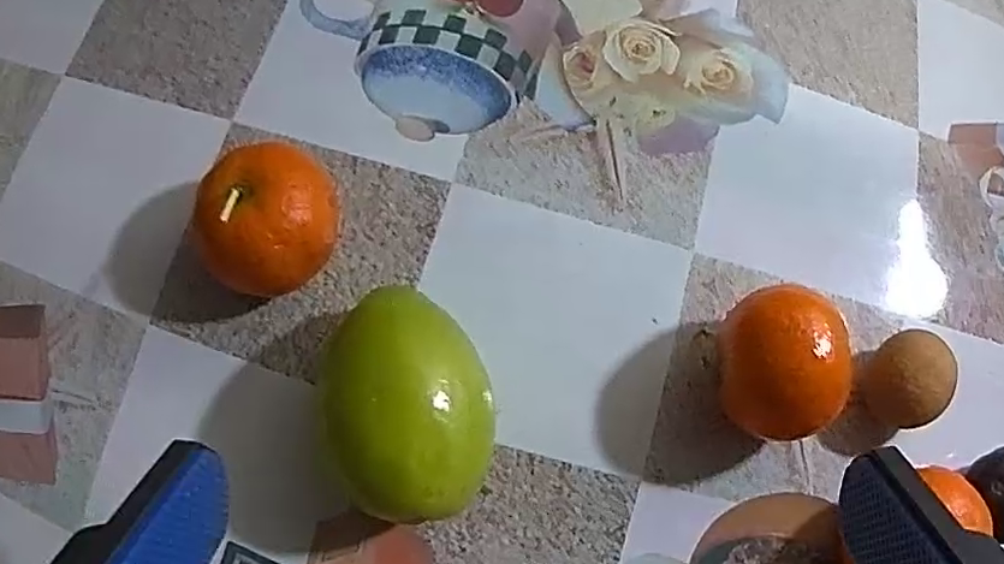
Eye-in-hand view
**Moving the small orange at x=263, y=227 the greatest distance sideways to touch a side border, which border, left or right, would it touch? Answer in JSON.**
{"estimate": "right"}

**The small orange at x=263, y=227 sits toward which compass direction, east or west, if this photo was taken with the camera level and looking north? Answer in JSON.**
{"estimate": "west"}

